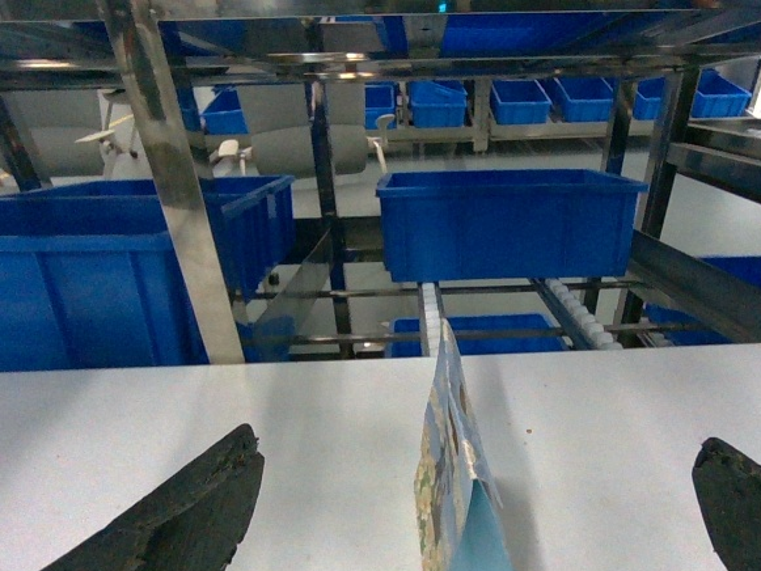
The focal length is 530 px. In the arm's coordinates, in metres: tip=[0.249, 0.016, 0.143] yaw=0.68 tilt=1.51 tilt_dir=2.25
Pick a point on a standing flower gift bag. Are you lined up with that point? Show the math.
Standing flower gift bag: at (452, 525)
Going straight down, the gripper lands: below the picture
Gap right in the picture: about -0.007 m
Gap up in the picture: about 0.098 m
Picture right, in the arm's axes = (cos(yaw), sin(yaw)) = (cos(0.68), sin(0.68)) = (0.778, 0.629)
Picture up, in the arm's axes = (-sin(yaw), cos(yaw)) = (-0.629, 0.778)
Move = gap right * picture right + gap up * picture up = -0.007 * (0.778, 0.629) + 0.098 * (-0.629, 0.778) = (-0.067, 0.072) m
Goal = tip + move = (0.249, 0.016) + (-0.067, 0.072) = (0.182, 0.088) m
Length of the move = sqrt((-0.067)^2 + 0.072^2) = 0.098 m
Lined up (within 0.02 m)? 0.098 >= 0.02, so no
